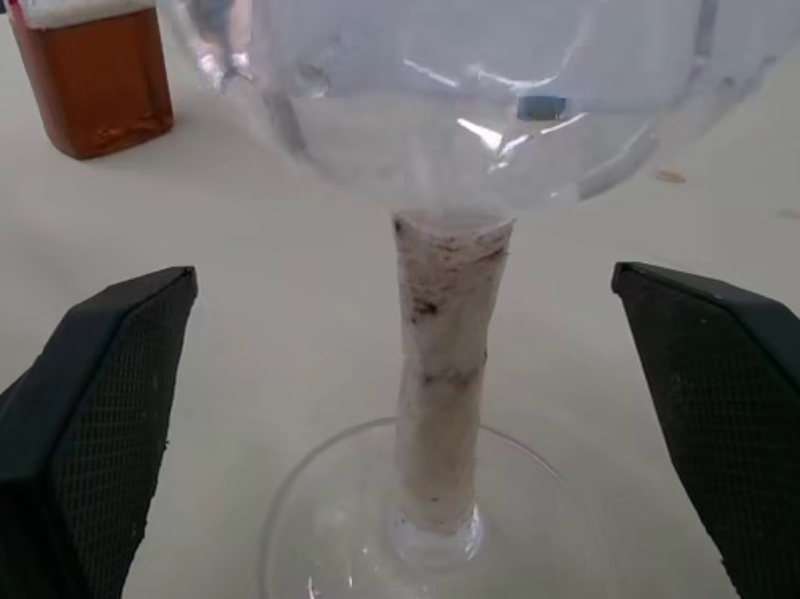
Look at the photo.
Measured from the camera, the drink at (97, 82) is 28.2 cm away.
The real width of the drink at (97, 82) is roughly 5.7 cm.
